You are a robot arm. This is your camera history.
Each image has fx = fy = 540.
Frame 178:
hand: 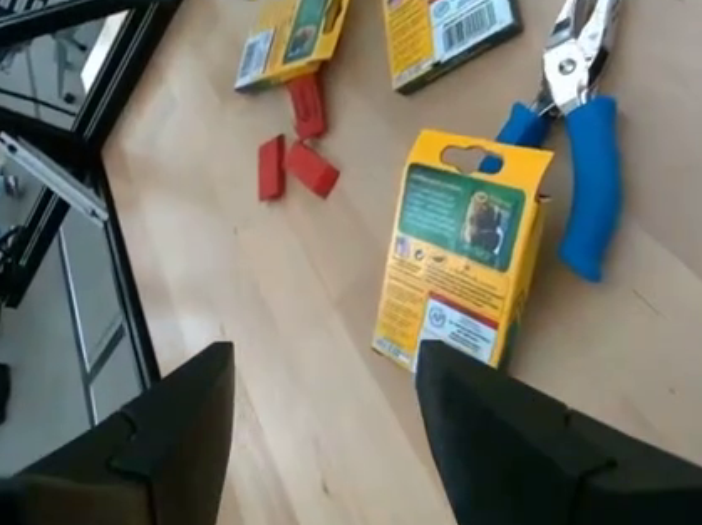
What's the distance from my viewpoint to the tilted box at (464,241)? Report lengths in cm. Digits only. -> 24.3
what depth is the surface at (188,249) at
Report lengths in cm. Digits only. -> 45.6
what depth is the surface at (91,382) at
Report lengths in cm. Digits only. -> 232.9
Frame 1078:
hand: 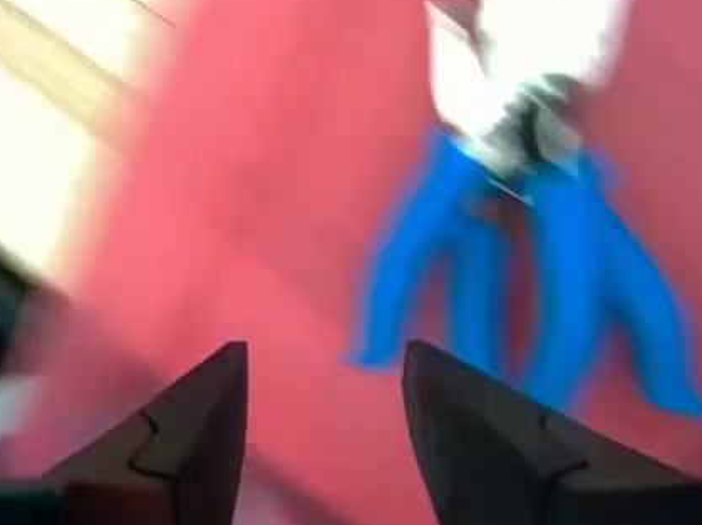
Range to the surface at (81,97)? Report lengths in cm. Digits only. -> 19.5
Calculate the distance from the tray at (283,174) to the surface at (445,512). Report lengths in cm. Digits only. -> 12.8
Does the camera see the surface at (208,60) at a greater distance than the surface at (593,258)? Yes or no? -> yes
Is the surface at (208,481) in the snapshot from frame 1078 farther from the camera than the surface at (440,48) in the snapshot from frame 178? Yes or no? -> no
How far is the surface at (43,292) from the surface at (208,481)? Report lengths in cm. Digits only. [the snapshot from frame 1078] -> 18.5
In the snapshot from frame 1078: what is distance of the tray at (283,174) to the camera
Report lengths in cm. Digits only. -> 18.8
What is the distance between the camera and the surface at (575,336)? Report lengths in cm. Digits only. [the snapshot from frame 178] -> 23.8
